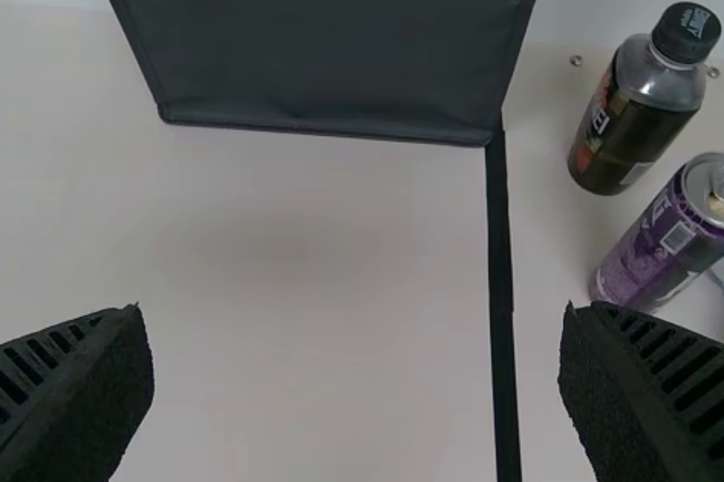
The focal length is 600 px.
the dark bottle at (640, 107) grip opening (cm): 7.1
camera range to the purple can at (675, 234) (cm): 36.7
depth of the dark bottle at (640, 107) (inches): 16.9
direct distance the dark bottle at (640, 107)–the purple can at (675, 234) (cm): 11.6
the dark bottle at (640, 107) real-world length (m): 0.165
